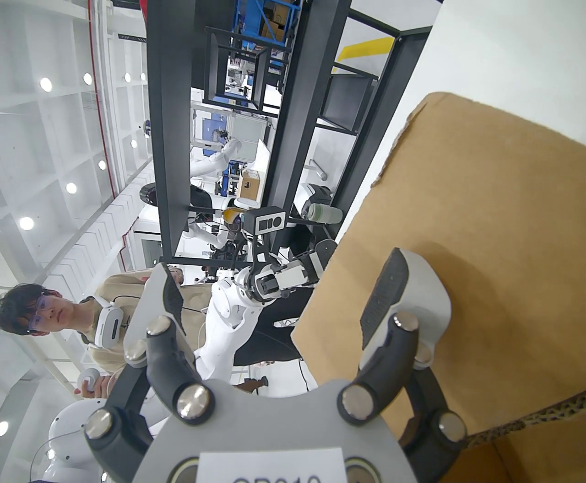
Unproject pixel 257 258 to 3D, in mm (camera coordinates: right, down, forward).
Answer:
(-57, 44, 387)

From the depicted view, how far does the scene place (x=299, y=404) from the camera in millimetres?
58

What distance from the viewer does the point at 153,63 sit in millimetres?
412

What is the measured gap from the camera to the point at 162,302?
92mm

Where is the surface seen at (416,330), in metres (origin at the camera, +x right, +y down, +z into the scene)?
(0.040, 0.031, 0.069)

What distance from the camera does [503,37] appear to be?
0.22 m

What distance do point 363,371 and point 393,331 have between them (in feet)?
0.05

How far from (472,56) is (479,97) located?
0.06m

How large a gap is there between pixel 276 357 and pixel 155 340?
0.98m

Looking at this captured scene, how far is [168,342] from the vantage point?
7.3 cm

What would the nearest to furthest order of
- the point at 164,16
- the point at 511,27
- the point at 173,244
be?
1. the point at 511,27
2. the point at 164,16
3. the point at 173,244

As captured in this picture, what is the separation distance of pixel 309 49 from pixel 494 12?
42.4 centimetres

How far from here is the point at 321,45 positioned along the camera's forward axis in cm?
46.4

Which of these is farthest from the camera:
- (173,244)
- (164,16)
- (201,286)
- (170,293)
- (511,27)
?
(201,286)

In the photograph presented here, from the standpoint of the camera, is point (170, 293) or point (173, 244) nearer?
point (170, 293)

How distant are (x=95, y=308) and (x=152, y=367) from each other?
106.4 cm

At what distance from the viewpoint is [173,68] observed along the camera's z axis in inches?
19.83

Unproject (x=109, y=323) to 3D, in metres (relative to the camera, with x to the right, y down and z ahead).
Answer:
(-0.659, 0.333, 0.780)

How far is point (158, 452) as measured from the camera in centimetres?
4.8

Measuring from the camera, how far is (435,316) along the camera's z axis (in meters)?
0.07

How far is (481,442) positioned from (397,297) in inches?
4.06

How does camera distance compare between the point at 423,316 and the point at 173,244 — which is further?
the point at 173,244

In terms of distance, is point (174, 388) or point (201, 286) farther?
point (201, 286)
